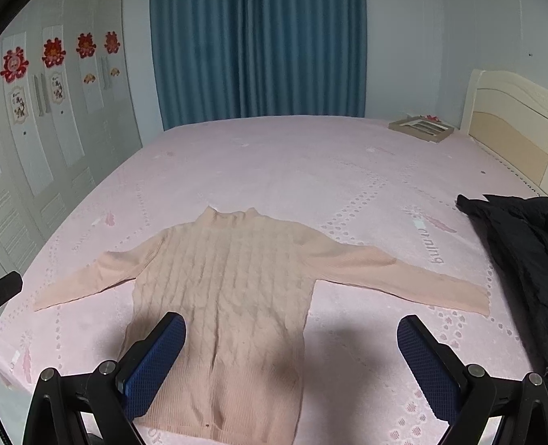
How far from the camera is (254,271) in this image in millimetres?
483

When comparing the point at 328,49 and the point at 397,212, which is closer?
the point at 397,212

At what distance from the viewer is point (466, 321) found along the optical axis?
0.340m

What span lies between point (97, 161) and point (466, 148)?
271.0cm

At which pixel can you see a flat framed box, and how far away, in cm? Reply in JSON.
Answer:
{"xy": [421, 128], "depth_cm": 131.7}

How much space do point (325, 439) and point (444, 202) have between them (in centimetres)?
74.3

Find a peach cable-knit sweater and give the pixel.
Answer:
(230,293)

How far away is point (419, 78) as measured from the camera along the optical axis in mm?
1757

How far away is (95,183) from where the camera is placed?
5.608 feet

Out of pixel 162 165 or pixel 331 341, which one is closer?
pixel 331 341

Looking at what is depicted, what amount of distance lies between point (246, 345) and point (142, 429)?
0.743 feet

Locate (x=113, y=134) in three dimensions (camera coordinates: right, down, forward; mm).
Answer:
(-1513, -853, 1892)

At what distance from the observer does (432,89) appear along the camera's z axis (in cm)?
178.9

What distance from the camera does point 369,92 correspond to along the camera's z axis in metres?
1.925

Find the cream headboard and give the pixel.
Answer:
[538, 131]

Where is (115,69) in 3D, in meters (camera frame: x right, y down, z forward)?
(-1.538, -1.498, 1.700)

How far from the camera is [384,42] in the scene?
1619 millimetres

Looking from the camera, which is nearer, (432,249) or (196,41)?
(432,249)

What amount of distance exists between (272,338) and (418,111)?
2.445m

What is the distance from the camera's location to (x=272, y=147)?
106.8 cm

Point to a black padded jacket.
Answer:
[546,268]
